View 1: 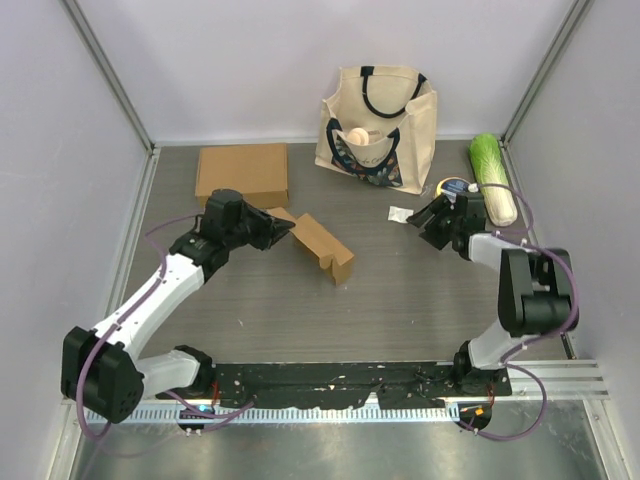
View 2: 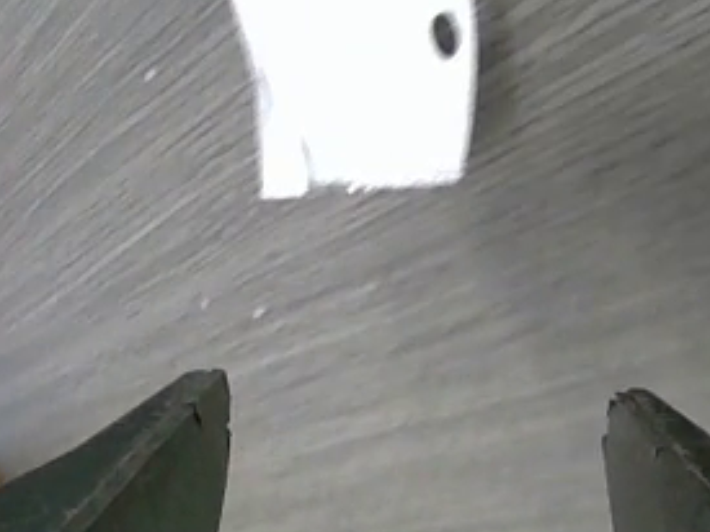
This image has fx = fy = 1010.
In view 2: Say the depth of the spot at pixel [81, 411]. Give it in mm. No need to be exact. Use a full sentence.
The estimated depth of the spot at pixel [81, 411] from the camera is 324 mm.
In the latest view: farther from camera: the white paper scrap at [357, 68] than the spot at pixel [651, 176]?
yes
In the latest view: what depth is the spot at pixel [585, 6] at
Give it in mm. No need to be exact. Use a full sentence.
From where the picture was taken, the spot at pixel [585, 6] is about 159 mm away.
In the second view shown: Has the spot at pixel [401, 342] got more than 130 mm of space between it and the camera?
yes
